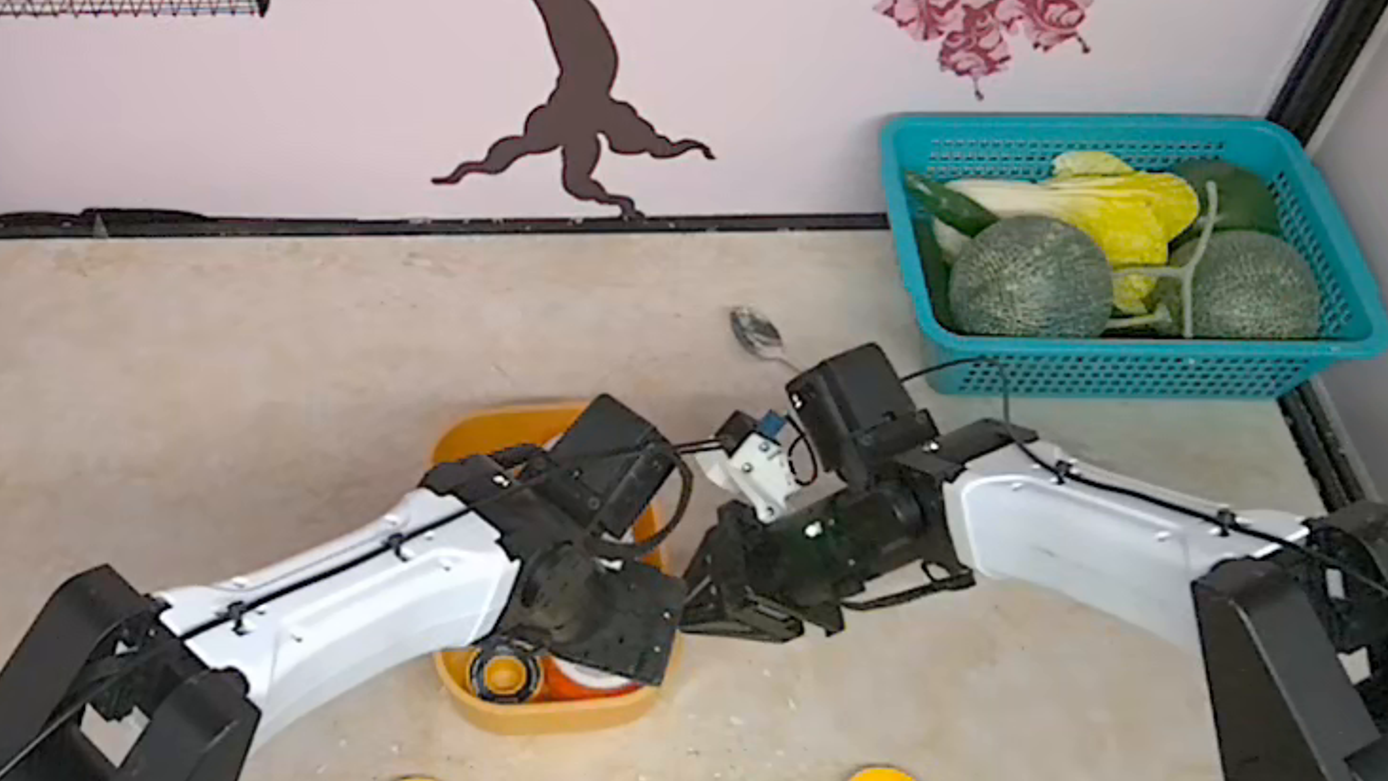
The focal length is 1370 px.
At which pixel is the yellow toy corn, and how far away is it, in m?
(1136, 218), 1.109 m
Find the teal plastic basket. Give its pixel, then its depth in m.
(1352, 325), 1.044 m
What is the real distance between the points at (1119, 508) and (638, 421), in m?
0.239
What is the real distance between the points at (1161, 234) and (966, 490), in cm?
53.1
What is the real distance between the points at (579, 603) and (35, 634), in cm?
32.5
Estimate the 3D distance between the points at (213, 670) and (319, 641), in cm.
5.4
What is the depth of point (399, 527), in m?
0.615
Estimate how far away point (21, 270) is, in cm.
122.0
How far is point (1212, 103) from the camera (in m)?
1.191
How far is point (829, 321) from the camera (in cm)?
116.7
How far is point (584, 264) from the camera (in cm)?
122.1
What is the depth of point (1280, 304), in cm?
103.0
